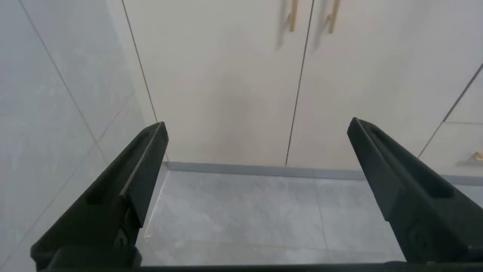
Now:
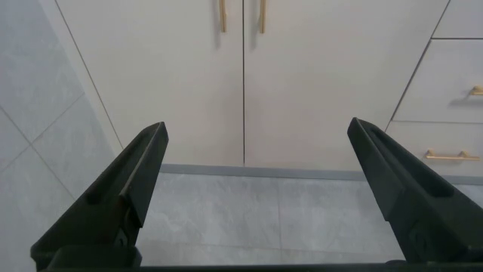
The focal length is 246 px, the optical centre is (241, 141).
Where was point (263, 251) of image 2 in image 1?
[309, 252]
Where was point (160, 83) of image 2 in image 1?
[214, 82]
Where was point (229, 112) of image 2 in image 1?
[280, 112]
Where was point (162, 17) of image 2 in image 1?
[228, 15]
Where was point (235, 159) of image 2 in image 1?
[275, 160]
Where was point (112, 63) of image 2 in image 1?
[169, 61]
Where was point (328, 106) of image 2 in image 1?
[381, 107]
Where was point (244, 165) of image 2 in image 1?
[286, 165]
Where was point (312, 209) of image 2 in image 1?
[352, 210]
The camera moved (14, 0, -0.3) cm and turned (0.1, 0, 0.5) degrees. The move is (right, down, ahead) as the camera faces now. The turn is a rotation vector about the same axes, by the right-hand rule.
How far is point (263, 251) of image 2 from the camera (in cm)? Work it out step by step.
In image 1: (309, 252)
Lens distortion: small
Corrected for the turn = (309, 252) rotated by (-0.1, 0, -0.5) degrees = (310, 252)
Disparity in x = 310 - 263 = 47 px
Pixels from centre = 310 - 241 = 69 px
Depth = (focal length · move right - pixels from centre · move ahead) / disparity = (246 · 14 - 69 · (-0.3)) / 47 = (3444 - (-20.7)) / 47 = 3464.7 / 47 = 73.7 cm
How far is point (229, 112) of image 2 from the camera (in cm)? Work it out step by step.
In image 1: (280, 112)
Lens distortion: small
Corrected for the turn = (280, 112) rotated by (-0.1, 0, -0.5) degrees = (280, 112)
Disparity in x = 280 - 229 = 51 px
Pixels from centre = 280 - 241 = 39 px
Depth = (focal length · move right - pixels from centre · move ahead) / disparity = (246 · 14 - 39 · (-0.3)) / 51 = (3444 - (-11.7)) / 51 = 3455.7 / 51 = 67.8 cm
